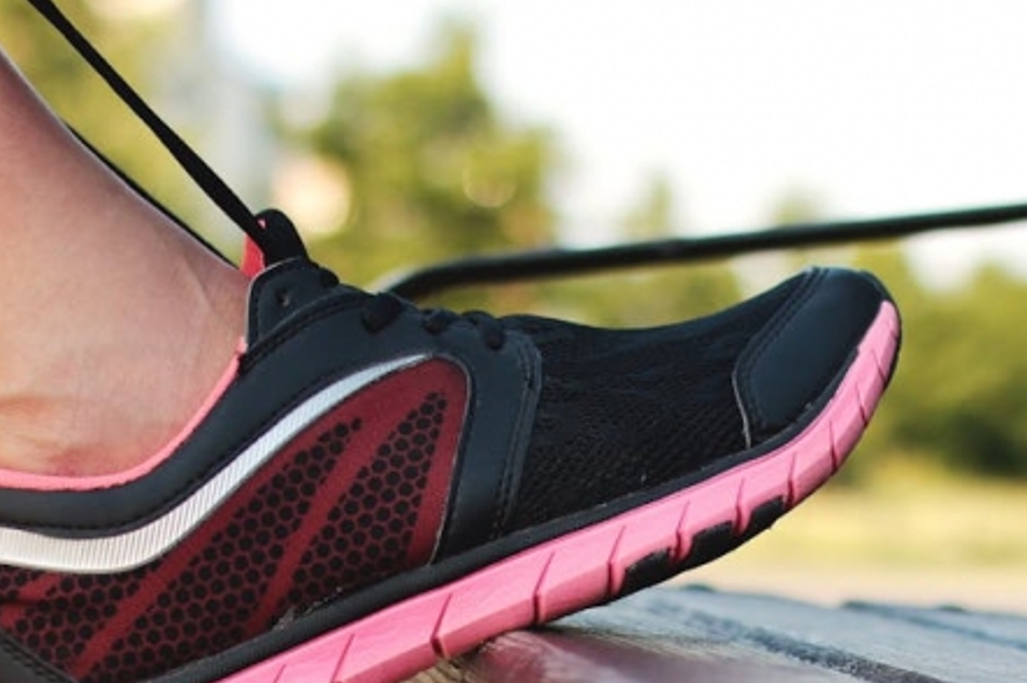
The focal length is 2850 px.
[request] Seen from the camera, which is farther off, the black mesh upper or the dark metal bar at <856, 228>?
[reply] The farther one is the dark metal bar.
[request] Estimate depth: the shoe toe cap. Use cm. Roughly is fine.
[reply] That's 78 centimeters.
[request] I want to know how far the dark metal bar at <856, 228> is from the pink rubber sole at <363, 649>. Use cm. Roughly is fine.
[reply] Roughly 46 centimeters.
[request] Depth to the pink rubber sole, please. Use cm. Roughly is fine.
[reply] About 73 centimeters from the camera.
[request] Between the black mesh upper at <633, 407> and the spot at pixel <468, 588>, what's the distance in cm? Roughly is fine.
[reply] About 7 centimeters.
